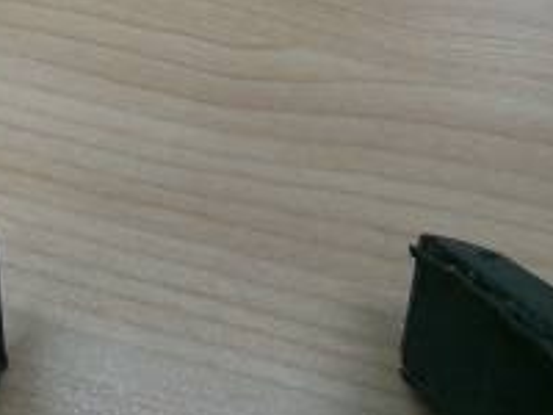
1. Is pixel [526, 23] nearer to the point the photo was taken from than pixel [471, 410]?
[a] No
[b] Yes
[a]
2. I want to know how far pixel [338, 4] is from the camera.
[a] 332 mm
[b] 74 mm
[c] 157 mm
[c]
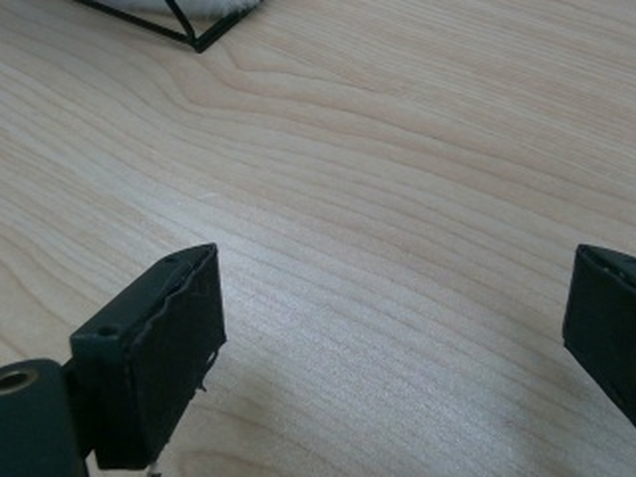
3. Is pixel [48, 181] nearer to the point the photo was taken from than pixel [472, 362]?
[a] Yes
[b] No
[b]
4. I want to know how far pixel [448, 295] is from the camera.
[a] 118 mm
[b] 176 mm
[a]
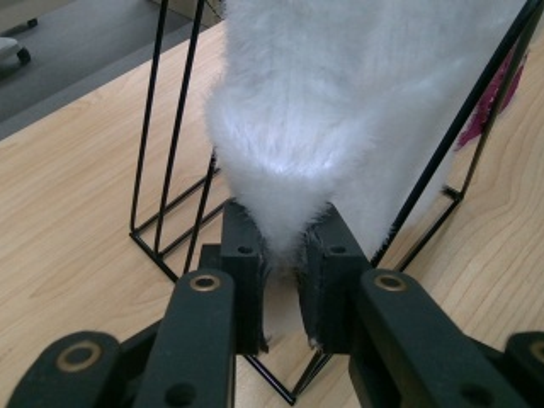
5. Is pixel [12, 140] nearer to the point the photo was taken from than pixel [235, 237]?
[a] No
[b] Yes
[a]
6. I want to know how far pixel [470, 262] is from the camera.
[a] 254 mm
[b] 127 mm
[c] 63 mm
[d] 511 mm
[a]
